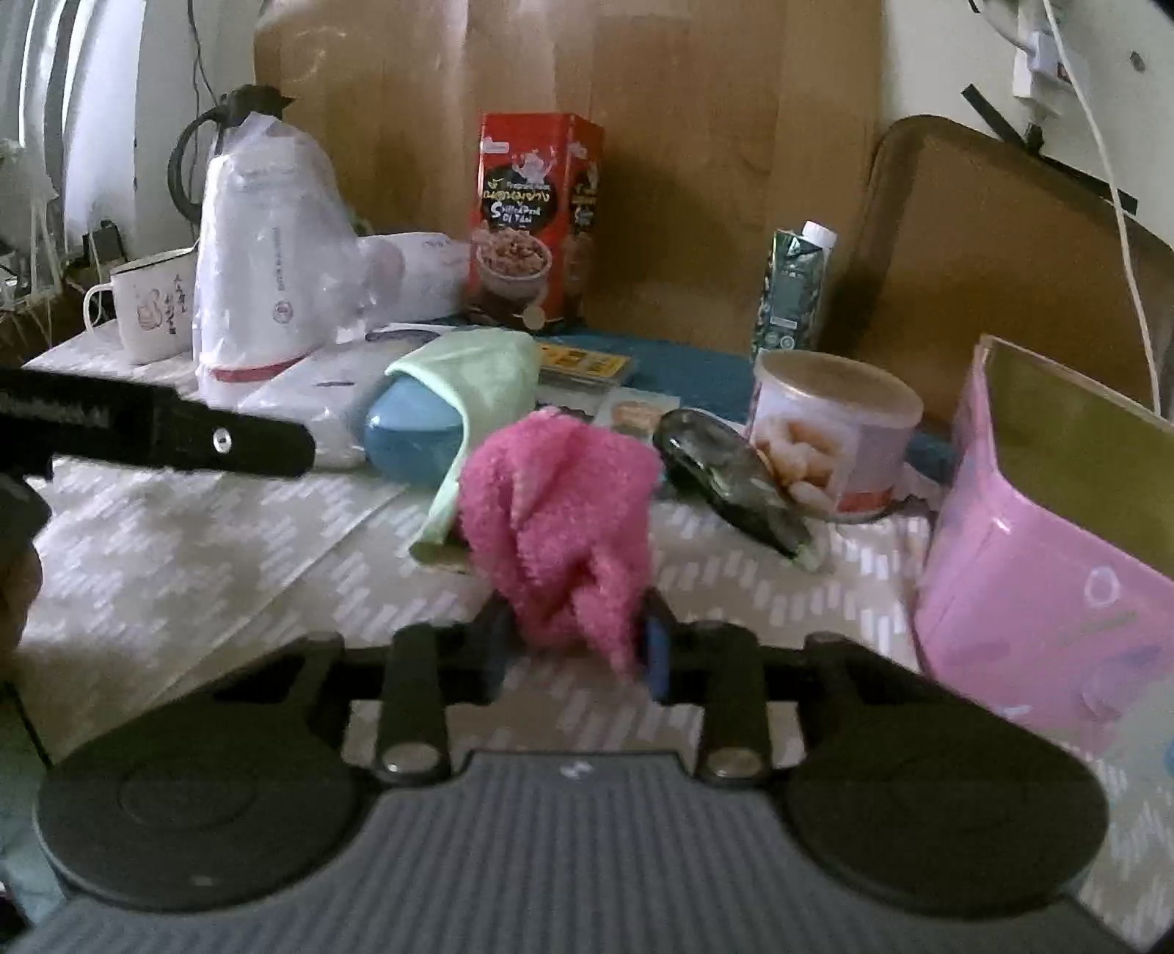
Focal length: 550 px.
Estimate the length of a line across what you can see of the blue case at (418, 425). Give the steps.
Real size ≈ 4.1 cm
Endpoints: (384, 476), (439, 397)
Size in the image = sqrt((439 - 384)^2 + (476 - 397)^2) = 96 px
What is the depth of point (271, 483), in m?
0.223
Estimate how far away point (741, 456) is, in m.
0.236
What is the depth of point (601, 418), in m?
0.276
